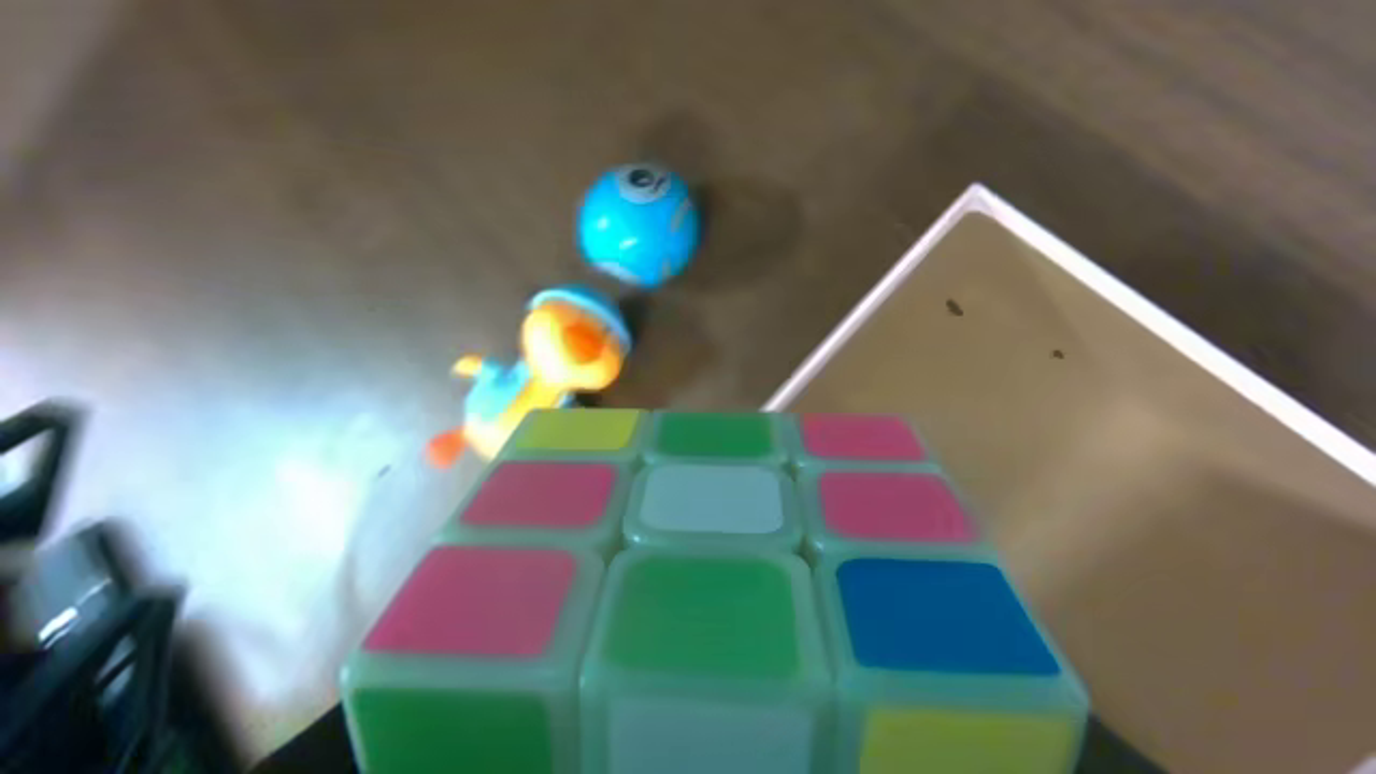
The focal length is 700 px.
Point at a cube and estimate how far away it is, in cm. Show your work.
Pixel: (461, 669)
Edge pixels: (352, 656), (577, 665)
Size in the image = sqrt((577 - 352)^2 + (665 - 656)^2) = 225 px
Actual size: about 1.9 cm
Distance from the camera = focal length * actual size / size in the image = 700 * 1.9 / 225 = 5.9 cm
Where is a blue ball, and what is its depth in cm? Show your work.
Pixel: (637, 216)
Edge pixels: (638, 164), (638, 287)
Size in the image = 287 - 164 = 123 px
Actual size: about 5.9 cm
Distance from the camera = focal length * actual size / size in the image = 700 * 5.9 / 123 = 33.6 cm
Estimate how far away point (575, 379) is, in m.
0.351
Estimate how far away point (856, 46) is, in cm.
36.6
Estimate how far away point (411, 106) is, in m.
0.472
